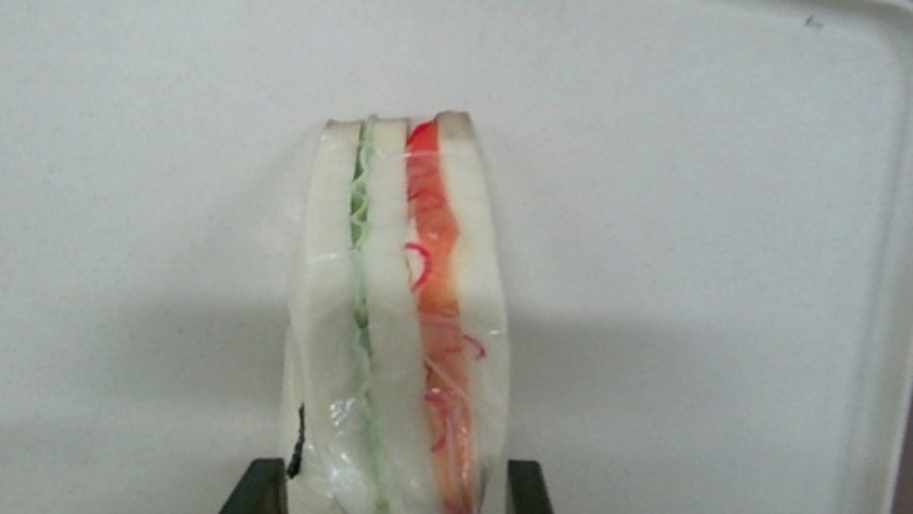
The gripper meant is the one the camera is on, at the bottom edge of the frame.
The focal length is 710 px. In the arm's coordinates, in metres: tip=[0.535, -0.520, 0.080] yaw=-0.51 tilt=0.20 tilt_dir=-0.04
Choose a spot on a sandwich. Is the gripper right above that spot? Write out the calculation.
Sandwich: pixel (396, 365)
Where the gripper would land: (399, 492)
Offset right in the picture ≈ -0.001 m
Offset up in the picture ≈ 0.030 m
Picture right, in the arm's axes = (cos(yaw), sin(yaw)) = (cos(-0.51), sin(-0.51)) = (0.873, -0.488)
Picture up, in the arm's axes = (-sin(yaw), cos(yaw)) = (0.488, 0.873)
Move = offset right * picture right + offset up * picture up = -0.001 * (0.873, -0.488) + 0.030 * (0.488, 0.873) = (0.014, 0.027) m
Target = tip + move = (0.535, -0.520) + (0.014, 0.027) = (0.549, -0.493) m
Length of the move = sqrt(0.014^2 + 0.027^2) = 0.030 m
Lined up (within 0.02 m)? 0.030 >= 0.02, so no
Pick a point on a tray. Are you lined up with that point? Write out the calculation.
Tray: pixel (82, 95)
Where the gripper would land: (399, 492)
Offset right in the picture ≈ -0.085 m
Offset up in the picture ≈ 0.101 m
Picture right, in the arm's axes = (cos(yaw), sin(yaw)) = (cos(-0.51), sin(-0.51)) = (0.873, -0.488)
Picture up, in the arm's axes = (-sin(yaw), cos(yaw)) = (0.488, 0.873)
Move = offset right * picture right + offset up * picture up = -0.085 * (0.873, -0.488) + 0.101 * (0.488, 0.873) = (-0.025, 0.130) m
Target = tip + move = (0.535, -0.520) + (-0.025, 0.130) = (0.510, -0.390) m
Length of the move = sqrt((-0.025)^2 + 0.130^2) = 0.132 m
Lined up (within 0.02 m)? 0.132 >= 0.02, so no
